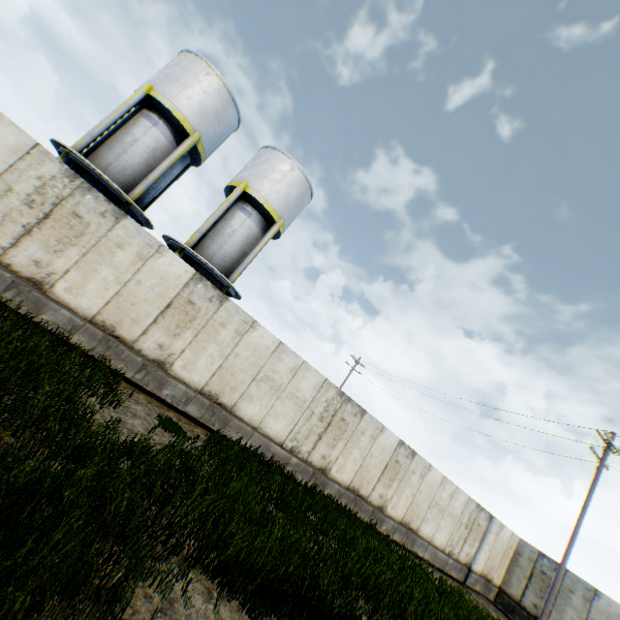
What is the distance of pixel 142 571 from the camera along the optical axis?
3094 mm

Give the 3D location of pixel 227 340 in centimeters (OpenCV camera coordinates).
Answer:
(-273, 101, 1023)

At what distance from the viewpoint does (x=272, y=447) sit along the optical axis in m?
11.0

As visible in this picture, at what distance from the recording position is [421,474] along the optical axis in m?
14.4

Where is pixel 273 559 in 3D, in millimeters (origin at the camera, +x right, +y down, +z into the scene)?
(-528, 3627, 4508)

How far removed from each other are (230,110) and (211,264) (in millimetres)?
8076

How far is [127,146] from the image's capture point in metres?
14.0

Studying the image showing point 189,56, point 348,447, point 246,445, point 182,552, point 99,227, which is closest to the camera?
point 182,552

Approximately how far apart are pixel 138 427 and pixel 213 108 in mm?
15259

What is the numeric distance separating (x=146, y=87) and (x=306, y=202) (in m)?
9.32

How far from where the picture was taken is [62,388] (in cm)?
536

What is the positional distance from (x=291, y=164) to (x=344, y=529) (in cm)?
1659

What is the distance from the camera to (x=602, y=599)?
1454 cm

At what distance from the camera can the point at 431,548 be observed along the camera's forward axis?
1481cm

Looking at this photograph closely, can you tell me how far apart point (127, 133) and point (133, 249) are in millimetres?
8767

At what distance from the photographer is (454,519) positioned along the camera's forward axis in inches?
611

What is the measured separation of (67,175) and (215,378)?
22.8 feet

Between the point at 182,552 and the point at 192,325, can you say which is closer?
the point at 182,552

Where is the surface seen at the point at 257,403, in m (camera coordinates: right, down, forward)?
(-1.83, 3.25, 10.77)

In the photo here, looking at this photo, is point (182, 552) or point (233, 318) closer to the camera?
point (182, 552)

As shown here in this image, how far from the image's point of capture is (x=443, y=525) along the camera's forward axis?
1516cm

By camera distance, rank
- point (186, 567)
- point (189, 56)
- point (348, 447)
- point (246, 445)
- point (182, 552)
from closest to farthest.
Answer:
point (186, 567) → point (182, 552) → point (246, 445) → point (348, 447) → point (189, 56)

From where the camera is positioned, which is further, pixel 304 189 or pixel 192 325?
pixel 304 189
